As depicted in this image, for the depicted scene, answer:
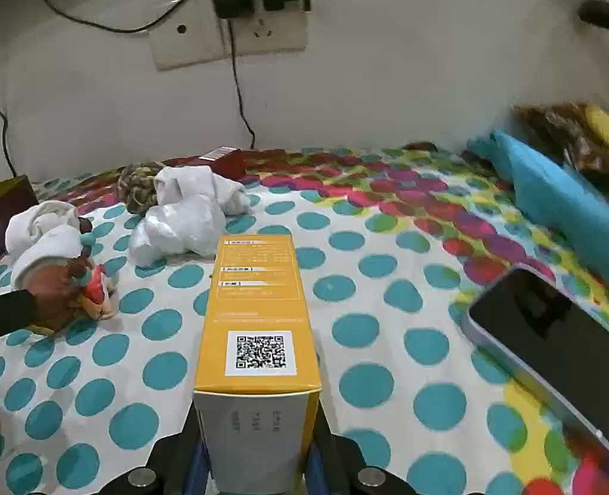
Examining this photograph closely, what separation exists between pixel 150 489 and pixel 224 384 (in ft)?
0.10

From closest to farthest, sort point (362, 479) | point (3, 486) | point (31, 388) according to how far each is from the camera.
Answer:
point (362, 479), point (3, 486), point (31, 388)

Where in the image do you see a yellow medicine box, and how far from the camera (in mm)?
[258,321], 99 mm

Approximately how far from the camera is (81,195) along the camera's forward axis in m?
0.38

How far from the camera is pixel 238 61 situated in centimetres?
36.1

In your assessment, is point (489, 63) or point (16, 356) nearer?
point (16, 356)

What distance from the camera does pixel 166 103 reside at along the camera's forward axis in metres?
0.39

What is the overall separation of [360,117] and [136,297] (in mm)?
301

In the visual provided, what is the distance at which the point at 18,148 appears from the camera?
0.43m

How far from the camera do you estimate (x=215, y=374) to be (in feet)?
0.27

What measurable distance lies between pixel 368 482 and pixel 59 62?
52.9 centimetres

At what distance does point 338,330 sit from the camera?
7.15 inches

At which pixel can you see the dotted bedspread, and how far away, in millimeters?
[376,387], 152 millimeters

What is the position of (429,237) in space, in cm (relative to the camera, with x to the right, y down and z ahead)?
(8.7, -0.9, 24.6)

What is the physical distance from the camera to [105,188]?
38.3 cm

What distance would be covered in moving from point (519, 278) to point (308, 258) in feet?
0.44

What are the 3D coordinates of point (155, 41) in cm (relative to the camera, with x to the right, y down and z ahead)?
(-15.6, -24.3, 34.6)

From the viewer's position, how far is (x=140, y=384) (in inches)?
6.21

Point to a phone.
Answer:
(573, 375)
